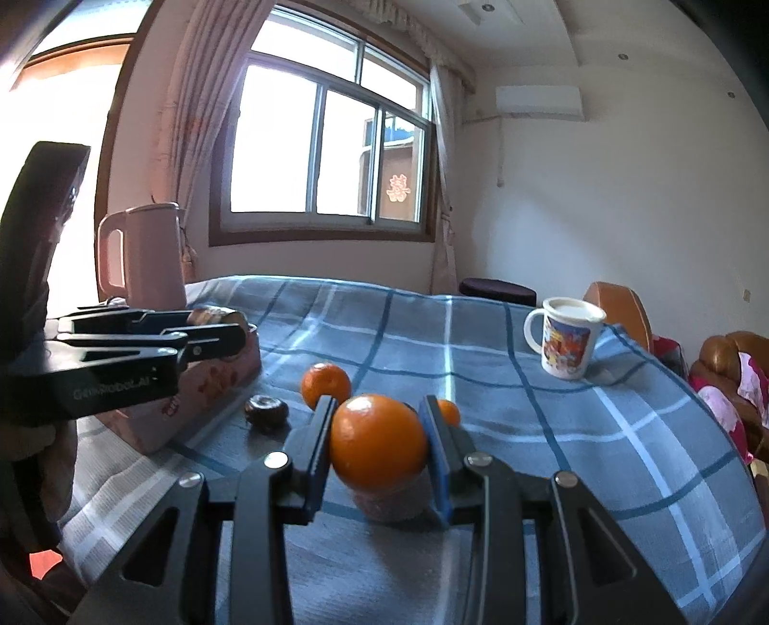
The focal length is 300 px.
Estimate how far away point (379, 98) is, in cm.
159.4
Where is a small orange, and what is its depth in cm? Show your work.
Position in the image: (324, 378)
Endpoints: (300, 389), (348, 379)
Size in pixels = √((348 − 300)² + (389 − 379)²) = 49 px
Physical size ≈ 4.6 cm
Depth = focal length × physical size ÷ size in pixels = 300 × 4.6 ÷ 49 = 28.2 cm
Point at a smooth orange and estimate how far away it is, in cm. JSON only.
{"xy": [452, 406], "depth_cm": 23.4}
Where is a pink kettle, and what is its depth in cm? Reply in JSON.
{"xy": [150, 259], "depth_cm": 42.0}
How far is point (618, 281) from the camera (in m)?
1.710
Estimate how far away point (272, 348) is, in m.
0.391
